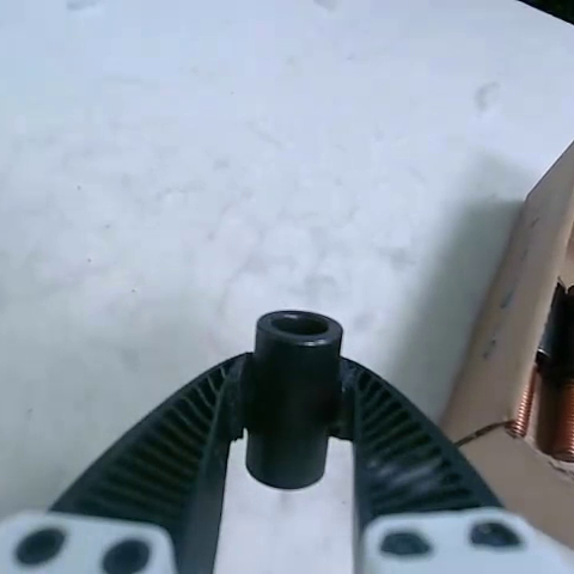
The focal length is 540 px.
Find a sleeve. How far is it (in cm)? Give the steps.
Pixel: (294, 413)
Opposite edges: (284, 488), (304, 310)
Span in pixels = √((304 − 284)² + (488 − 310)²) = 179 px
Physical span ≈ 4.2 cm
Distance from the camera = focal length × physical span / span in pixels = 540 × 4.2 / 179 = 12.7 cm
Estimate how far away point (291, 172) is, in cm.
24.6
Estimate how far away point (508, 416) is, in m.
0.150
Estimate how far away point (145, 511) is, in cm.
8.4
